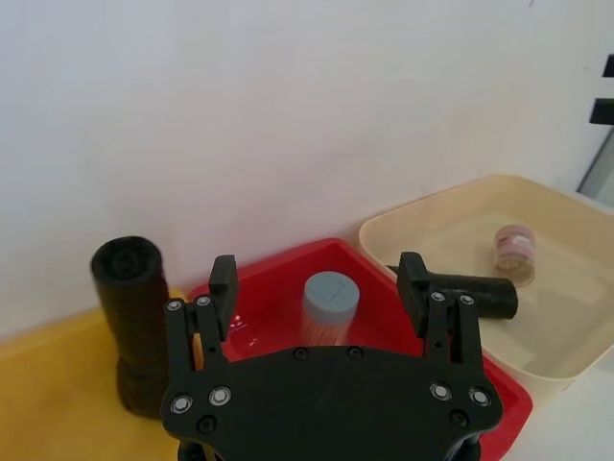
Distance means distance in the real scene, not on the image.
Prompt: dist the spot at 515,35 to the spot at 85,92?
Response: It's about 46.3cm.

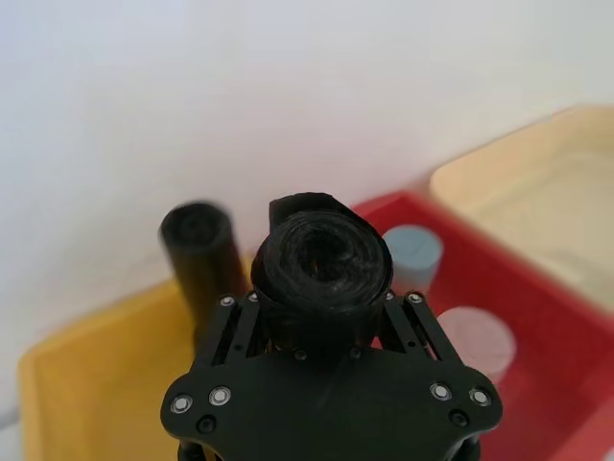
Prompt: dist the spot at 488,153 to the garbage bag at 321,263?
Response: It's about 41.7cm.

